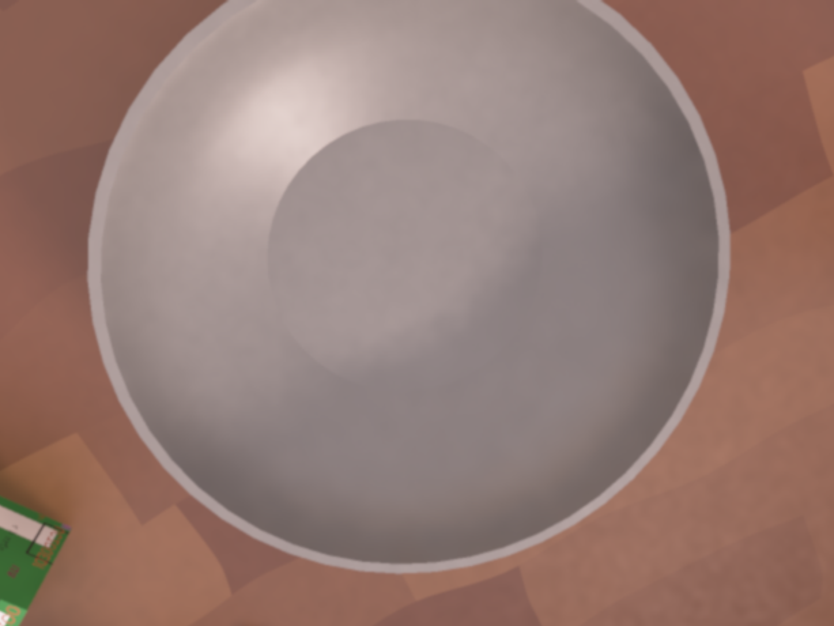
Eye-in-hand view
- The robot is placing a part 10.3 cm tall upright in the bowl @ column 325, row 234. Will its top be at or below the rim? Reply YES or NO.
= NO
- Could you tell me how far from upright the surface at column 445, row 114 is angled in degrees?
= 64
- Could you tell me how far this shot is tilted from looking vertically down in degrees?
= 17
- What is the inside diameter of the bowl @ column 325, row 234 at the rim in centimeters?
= 21.4
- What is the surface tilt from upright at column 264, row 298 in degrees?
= 64
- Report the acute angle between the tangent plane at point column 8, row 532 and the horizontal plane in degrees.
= 90
